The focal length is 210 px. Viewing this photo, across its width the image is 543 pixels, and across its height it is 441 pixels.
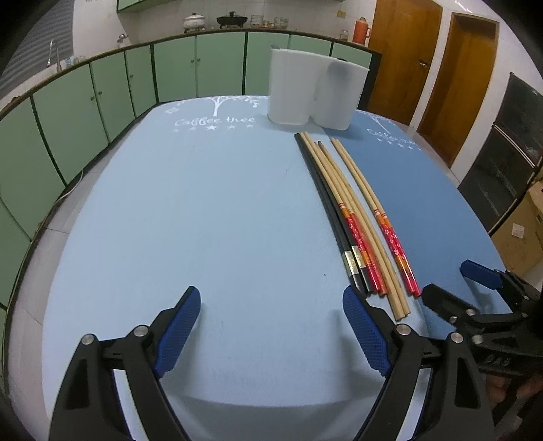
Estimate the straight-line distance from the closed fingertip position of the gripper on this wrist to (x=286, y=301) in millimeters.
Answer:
16

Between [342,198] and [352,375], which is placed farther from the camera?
[342,198]

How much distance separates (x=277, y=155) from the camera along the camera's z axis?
0.773 ft

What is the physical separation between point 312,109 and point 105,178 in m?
0.320

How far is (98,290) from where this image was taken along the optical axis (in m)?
0.116

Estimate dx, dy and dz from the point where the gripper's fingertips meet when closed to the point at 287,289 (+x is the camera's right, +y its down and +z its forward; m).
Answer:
(0.011, 0.005, 0.007)

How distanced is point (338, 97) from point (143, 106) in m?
2.003

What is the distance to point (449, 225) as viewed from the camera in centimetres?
19.8

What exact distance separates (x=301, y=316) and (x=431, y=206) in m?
0.231

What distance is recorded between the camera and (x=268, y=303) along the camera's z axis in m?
0.130

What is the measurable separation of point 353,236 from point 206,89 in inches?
82.59

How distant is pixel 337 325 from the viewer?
4.84 inches

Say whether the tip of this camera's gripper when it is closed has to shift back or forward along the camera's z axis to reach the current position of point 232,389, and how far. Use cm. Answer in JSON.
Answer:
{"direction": "back", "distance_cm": 3.7}

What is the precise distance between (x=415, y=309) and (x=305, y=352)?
0.098m

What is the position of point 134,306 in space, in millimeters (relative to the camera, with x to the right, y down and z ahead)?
(-95, 53, 115)

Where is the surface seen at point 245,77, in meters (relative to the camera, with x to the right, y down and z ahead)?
(-0.233, -1.397, 1.517)

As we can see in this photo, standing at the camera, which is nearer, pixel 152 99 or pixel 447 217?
pixel 447 217

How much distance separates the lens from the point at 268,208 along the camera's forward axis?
18.2cm

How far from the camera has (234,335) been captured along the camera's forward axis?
0.115 meters

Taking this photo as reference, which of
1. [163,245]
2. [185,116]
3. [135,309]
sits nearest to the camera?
[135,309]

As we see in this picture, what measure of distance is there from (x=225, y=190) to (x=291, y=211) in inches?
2.53

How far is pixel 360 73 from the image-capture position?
223mm

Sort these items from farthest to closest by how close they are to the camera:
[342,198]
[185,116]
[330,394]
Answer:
[185,116] > [342,198] > [330,394]

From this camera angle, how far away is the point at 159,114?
309 millimetres

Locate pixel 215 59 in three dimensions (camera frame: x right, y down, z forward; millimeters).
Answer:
(-502, -1540, 1353)

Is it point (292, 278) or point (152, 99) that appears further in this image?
point (152, 99)

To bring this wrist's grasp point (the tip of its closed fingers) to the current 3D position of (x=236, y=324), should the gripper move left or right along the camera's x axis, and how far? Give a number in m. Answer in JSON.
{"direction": "left", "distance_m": 0.021}
